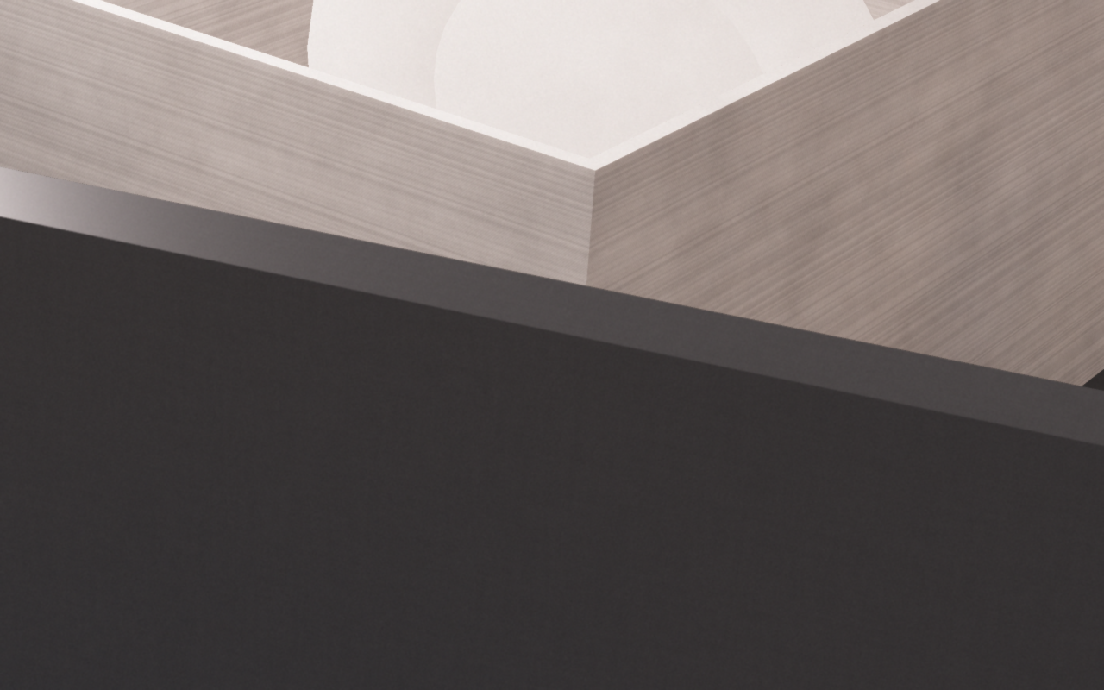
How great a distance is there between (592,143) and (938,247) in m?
0.142

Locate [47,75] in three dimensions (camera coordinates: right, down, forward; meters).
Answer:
(-0.167, -0.089, 0.941)

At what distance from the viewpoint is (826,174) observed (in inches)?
37.32

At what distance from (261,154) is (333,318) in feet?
1.355

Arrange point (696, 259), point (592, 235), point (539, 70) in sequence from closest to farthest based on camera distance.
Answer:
1. point (592, 235)
2. point (696, 259)
3. point (539, 70)

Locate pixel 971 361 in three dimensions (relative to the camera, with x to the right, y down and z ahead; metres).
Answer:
(0.164, 0.007, 1.105)

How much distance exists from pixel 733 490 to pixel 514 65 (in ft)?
2.078

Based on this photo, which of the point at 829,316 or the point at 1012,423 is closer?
the point at 1012,423

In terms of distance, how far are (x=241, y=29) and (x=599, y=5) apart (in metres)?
0.246

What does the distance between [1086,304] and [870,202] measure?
0.239 m

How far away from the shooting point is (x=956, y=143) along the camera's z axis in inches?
40.53

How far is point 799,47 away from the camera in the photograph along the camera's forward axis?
113.1 cm

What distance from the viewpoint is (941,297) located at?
106.1 cm

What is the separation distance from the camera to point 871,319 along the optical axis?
101.4 centimetres

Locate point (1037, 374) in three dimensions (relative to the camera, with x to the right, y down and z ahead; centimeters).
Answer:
(20.0, 1.2, 116.8)

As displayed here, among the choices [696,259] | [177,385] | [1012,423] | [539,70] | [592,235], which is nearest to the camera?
[1012,423]

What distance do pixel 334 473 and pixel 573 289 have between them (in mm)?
55

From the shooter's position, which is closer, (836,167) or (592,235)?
(592,235)

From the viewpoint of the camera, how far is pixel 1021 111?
1.070m

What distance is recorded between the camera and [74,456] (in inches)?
20.50

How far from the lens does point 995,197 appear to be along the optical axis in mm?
1075

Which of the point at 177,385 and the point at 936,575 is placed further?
the point at 177,385

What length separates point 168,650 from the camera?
532 millimetres
